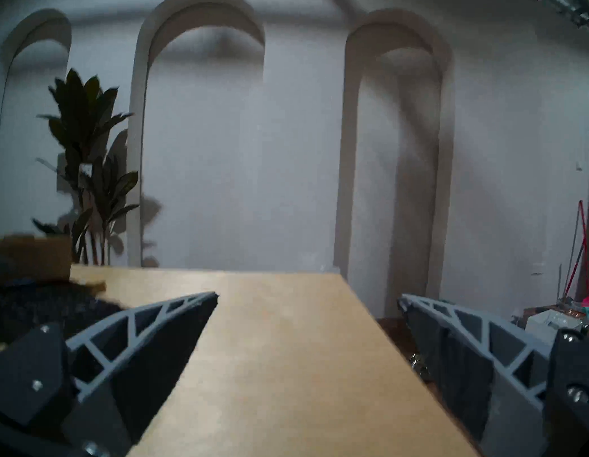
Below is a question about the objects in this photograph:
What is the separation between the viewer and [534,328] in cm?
124.5

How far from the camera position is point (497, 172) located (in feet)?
5.83

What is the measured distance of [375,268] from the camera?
78.82 inches

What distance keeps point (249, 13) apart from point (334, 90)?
0.76m

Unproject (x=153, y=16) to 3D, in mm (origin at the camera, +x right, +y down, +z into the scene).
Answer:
(-904, -1327, 1497)

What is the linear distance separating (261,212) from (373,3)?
155.1cm

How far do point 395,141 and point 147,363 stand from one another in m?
2.08

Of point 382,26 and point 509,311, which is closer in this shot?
point 382,26

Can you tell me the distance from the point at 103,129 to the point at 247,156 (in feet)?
2.78

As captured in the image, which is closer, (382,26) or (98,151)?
(98,151)

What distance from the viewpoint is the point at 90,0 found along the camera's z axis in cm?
138.8

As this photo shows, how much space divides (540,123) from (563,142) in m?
0.63

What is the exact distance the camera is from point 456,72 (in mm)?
1663

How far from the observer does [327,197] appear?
5.610ft

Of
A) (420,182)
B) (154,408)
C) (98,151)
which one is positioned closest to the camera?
(154,408)

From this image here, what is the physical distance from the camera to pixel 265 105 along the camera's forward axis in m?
1.60

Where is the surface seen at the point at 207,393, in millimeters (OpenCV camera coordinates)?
(-86, 162, 260)

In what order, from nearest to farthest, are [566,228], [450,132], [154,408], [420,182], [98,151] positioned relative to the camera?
[154,408]
[98,151]
[450,132]
[420,182]
[566,228]

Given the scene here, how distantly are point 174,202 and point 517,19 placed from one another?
2.99 meters

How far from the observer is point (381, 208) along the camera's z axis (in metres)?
1.95

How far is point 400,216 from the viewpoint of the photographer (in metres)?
1.96

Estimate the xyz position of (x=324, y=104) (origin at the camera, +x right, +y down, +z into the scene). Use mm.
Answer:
(182, -760, 1629)
